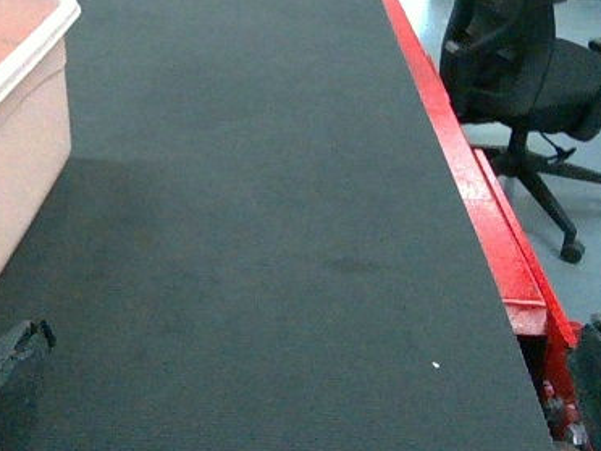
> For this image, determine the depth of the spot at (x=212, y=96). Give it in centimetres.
Maybe 72.3 cm.
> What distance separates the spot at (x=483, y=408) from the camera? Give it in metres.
The spot at (x=483, y=408) sits about 0.378 m away.
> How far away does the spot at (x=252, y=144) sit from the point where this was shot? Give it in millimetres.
Roughly 625 mm from the viewpoint.
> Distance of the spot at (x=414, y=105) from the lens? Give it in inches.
I'd say 28.5 in.
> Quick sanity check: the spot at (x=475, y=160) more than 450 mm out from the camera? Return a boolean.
true
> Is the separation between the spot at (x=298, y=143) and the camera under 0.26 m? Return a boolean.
false
